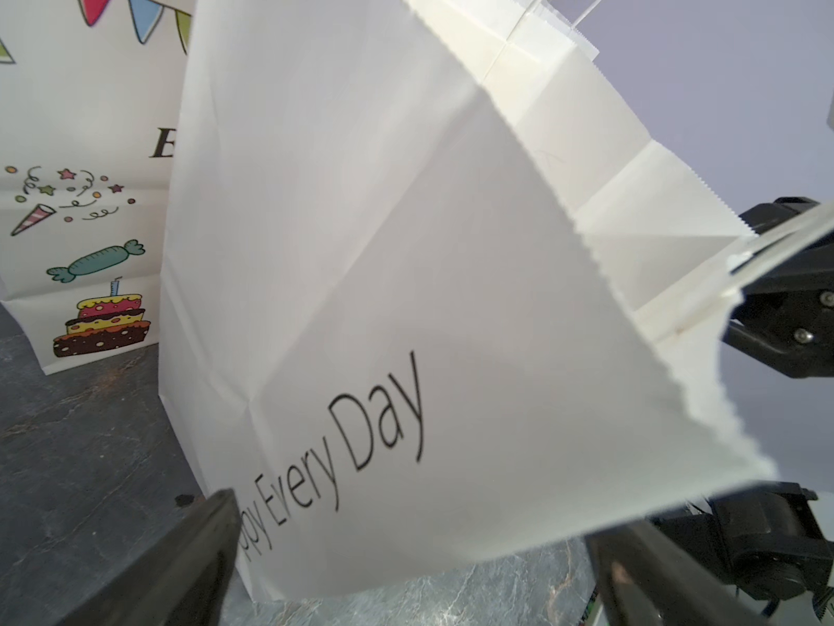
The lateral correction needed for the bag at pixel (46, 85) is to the left.
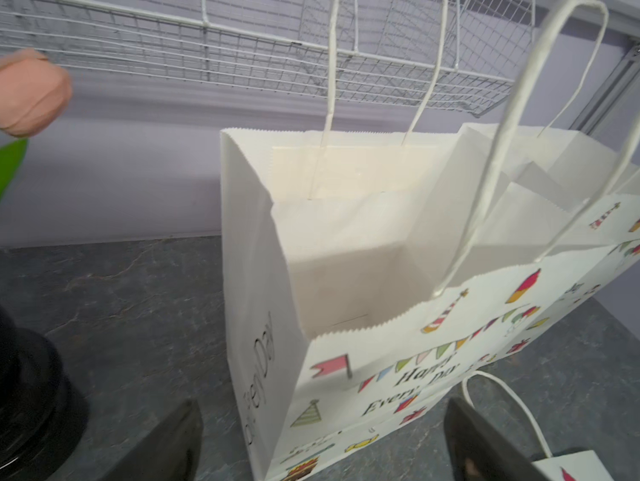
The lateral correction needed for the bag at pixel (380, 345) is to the right.
